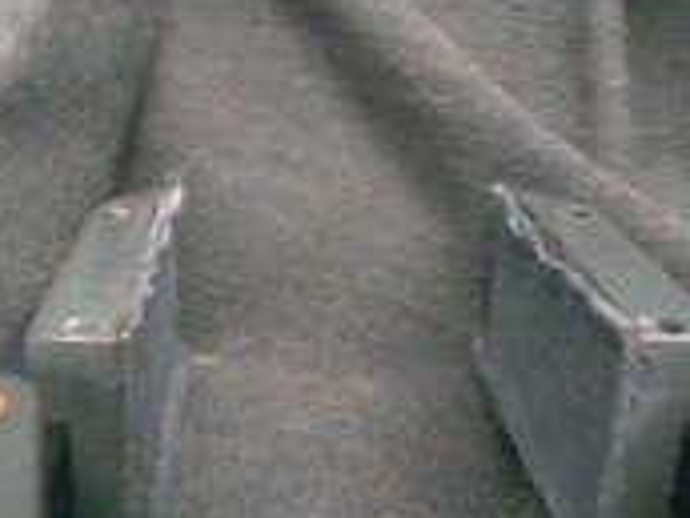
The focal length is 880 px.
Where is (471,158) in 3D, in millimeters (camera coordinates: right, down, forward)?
(15, -13, 109)

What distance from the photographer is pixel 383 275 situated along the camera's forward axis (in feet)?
0.35

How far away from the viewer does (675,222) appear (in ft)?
0.33

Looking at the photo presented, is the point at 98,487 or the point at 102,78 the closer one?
the point at 98,487

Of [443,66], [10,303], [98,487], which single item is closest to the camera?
[98,487]

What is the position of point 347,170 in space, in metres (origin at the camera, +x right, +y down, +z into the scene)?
(0.000, -0.012, 0.116)

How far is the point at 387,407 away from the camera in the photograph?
0.326ft

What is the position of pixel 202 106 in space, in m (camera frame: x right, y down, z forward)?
(-0.021, -0.022, 0.124)

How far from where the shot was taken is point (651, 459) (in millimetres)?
74

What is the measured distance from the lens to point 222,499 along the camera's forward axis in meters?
0.09

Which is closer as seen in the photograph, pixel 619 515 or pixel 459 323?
pixel 619 515

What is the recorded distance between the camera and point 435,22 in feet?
0.42

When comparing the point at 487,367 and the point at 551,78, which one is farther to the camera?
the point at 551,78

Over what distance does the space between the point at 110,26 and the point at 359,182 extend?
0.131 feet

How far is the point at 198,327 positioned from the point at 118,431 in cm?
3.6

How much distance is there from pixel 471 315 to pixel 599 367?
2.9cm

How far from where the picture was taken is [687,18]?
126mm

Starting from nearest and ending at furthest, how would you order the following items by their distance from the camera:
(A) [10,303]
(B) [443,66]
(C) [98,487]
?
(C) [98,487] < (A) [10,303] < (B) [443,66]

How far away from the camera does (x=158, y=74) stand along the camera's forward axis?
12.8cm

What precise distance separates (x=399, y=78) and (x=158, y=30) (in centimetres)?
4.0

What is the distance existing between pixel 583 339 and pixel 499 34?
0.198 feet

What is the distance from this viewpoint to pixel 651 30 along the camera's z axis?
0.422ft
